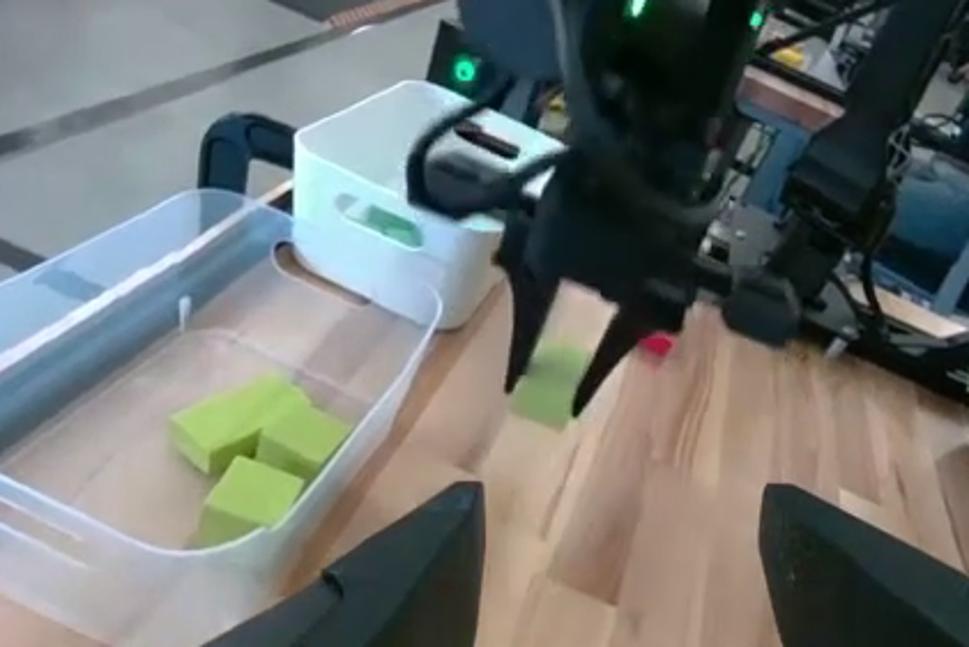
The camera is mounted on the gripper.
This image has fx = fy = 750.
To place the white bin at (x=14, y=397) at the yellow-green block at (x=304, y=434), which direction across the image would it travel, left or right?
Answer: right
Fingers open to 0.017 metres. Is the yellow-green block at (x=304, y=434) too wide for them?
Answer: yep
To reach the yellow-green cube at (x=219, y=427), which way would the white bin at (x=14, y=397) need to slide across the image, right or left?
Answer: right
